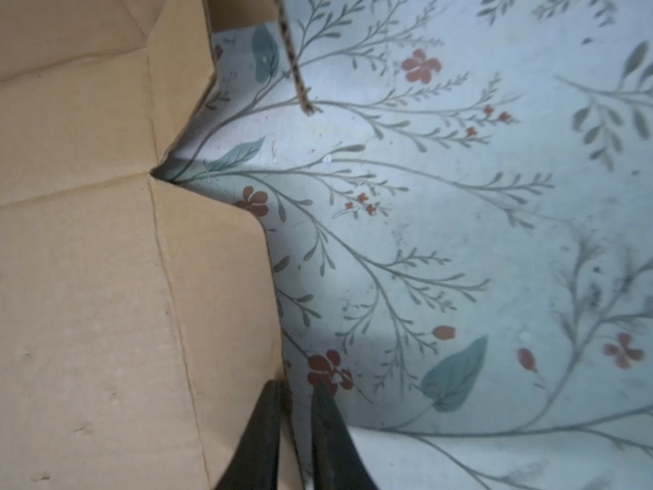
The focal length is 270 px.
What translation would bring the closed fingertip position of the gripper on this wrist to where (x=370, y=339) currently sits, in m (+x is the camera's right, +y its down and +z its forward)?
(0.030, -0.012, 0.023)

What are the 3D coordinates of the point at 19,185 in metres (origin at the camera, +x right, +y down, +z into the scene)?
(-0.142, -0.026, 0.111)

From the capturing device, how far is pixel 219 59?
12.1cm

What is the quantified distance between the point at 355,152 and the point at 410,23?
0.06m

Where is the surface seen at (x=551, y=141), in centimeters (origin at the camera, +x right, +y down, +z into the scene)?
(8.7, -3.8, 11.8)

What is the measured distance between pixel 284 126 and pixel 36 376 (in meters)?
0.15

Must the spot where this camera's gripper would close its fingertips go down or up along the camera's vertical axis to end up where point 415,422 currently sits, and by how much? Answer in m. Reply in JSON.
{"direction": "down", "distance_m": 0.019}

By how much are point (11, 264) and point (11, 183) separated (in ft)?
0.12

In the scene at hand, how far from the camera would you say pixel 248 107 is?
0.12 m

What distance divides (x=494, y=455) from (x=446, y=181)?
0.10 meters

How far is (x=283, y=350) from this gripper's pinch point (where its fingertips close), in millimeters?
25

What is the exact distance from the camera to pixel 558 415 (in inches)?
4.57

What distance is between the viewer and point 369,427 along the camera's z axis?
117mm

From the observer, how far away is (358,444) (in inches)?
4.62

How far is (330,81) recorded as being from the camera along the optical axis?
119 millimetres

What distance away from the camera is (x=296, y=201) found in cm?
11.9

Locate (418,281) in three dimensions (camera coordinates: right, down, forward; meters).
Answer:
(0.037, 0.014, 0.118)

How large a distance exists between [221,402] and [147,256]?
0.217 ft

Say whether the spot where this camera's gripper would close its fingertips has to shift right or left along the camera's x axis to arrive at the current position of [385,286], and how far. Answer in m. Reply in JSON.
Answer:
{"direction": "right", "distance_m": 0.036}

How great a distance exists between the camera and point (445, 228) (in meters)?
0.12

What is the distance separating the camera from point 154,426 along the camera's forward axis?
4.42 inches

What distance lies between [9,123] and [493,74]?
0.21m
